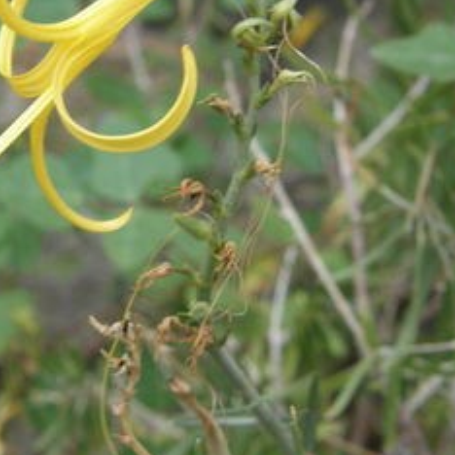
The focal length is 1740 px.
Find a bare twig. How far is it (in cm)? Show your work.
Pixel: (349, 162)
Edges: (349, 18), (364, 317)
Size in pixels = √((364 − 349)² + (317 − 18)²) = 299 px
Real size ≈ 6.1 cm
Distance from the camera = focal length × real size / size in pixels = 1740 × 6.1 / 299 = 35.5 cm
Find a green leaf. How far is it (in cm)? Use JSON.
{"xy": [434, 55], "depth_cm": 32.9}
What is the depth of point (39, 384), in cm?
38.6
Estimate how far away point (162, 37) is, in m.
0.438
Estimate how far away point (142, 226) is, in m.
0.353
